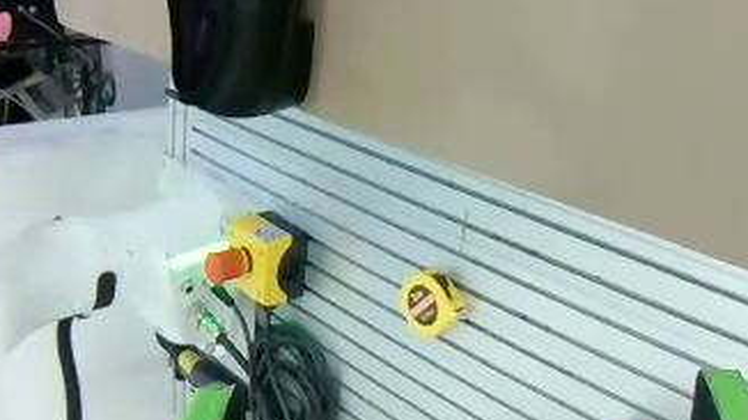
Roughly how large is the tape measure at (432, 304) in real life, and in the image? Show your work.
Actual size ≈ 5.7 cm
Edge pixels: (412, 277), (449, 327)
Size in pixels = sqrt((449 - 412)^2 + (327 - 277)^2) = 62 px
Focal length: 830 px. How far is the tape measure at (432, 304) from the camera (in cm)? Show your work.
Distance from the camera = focal length * actual size / size in pixels = 830 * 5.7 / 62 = 76.3 cm
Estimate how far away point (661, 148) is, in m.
0.440
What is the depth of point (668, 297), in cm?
60.4
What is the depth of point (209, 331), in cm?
94.2
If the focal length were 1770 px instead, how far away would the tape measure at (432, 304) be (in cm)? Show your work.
Distance from the camera = focal length * actual size / size in pixels = 1770 * 5.7 / 62 = 162.7 cm
